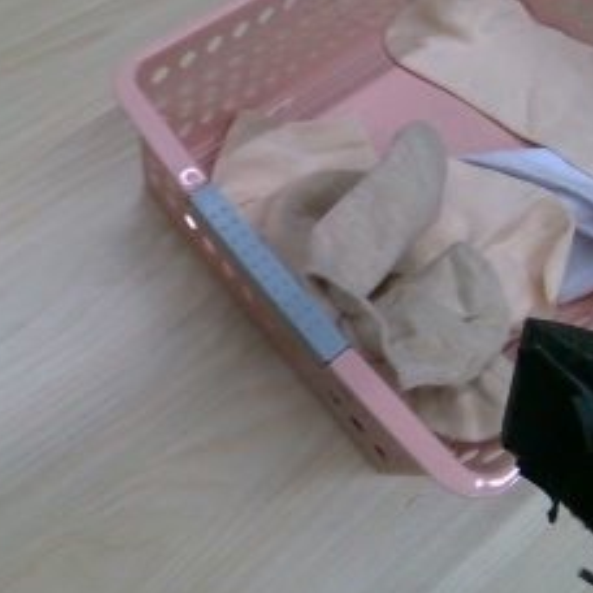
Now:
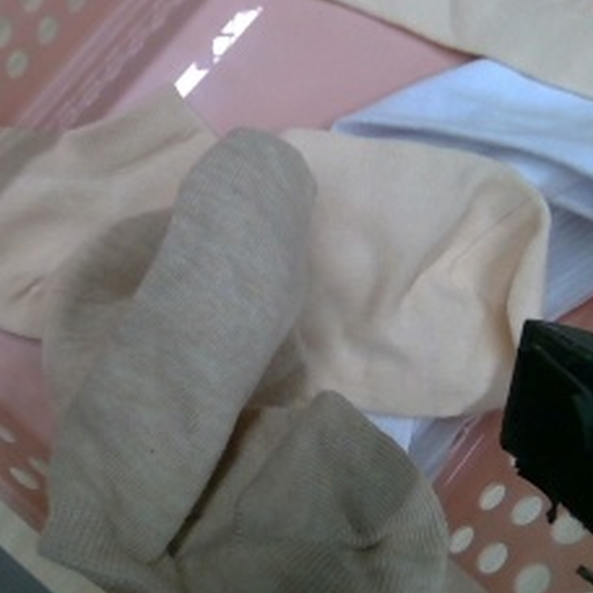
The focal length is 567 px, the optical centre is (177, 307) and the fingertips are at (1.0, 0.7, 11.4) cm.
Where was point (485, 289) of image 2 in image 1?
[530, 264]
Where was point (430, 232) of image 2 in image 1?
[503, 218]
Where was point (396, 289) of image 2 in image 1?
[480, 245]
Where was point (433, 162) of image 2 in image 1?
[510, 183]
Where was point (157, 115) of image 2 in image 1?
[344, 128]
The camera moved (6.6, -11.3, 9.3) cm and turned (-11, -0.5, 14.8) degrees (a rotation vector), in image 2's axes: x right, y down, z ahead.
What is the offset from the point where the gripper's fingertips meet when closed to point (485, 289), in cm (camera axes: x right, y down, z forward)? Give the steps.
Same point in image 1: (530, 264)
Lens distortion: small
With the camera's turn undone = (530, 264) rotated by (11, 0.5, -14.8) degrees = (516, 56)
Parallax in y = 56 - 289 = -233 px
Pixels from centre = 56 - 307 = -251 px
Depth = (focal length * move down - pixels from centre * move ahead) / parallax = (567 * (-11.3) - (-251) * 9.3) / (-233) = (-6407.1 - (-2334.3)) / (-233) = -4072.8 / (-233) = 17.5 cm
Right of the camera = (x - centre x) * depth / focal length = (485 - 177) * 17.5 / 567 = 9.5 cm
Down from the camera = (y - centre y) * depth / focal length = (289 - 307) * 17.5 / 567 = -0.6 cm
Offset = (right, down, depth) - fingertips = (9.5, -0.6, 17.5) - (1.0, 0.7, 11.4) = (8.5, -1.3, 6.1) cm
Between the fingers? no
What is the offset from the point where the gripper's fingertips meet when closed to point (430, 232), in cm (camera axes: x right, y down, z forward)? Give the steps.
Same point in image 1: (503, 218)
Lens distortion: small
With the camera's turn undone = (503, 218) rotated by (11, 0.5, -14.8) degrees = (481, 13)
Parallax in y = 13 - 232 = -219 px
Pixels from centre = 13 - 307 = -294 px
Depth = (focal length * move down - pixels from centre * move ahead) / parallax = (567 * (-11.3) - (-294) * 9.3) / (-219) = (-6407.1 - (-2734.2)) / (-219) = -3672.9 / (-219) = 16.8 cm
Right of the camera = (x - centre x) * depth / focal length = (430 - 177) * 16.8 / 567 = 7.5 cm
Down from the camera = (y - centre y) * depth / focal length = (232 - 307) * 16.8 / 567 = -2.2 cm
Offset = (right, down, depth) - fingertips = (7.5, -2.2, 16.8) - (1.0, 0.7, 11.4) = (6.5, -2.9, 5.4) cm
Between the fingers? no
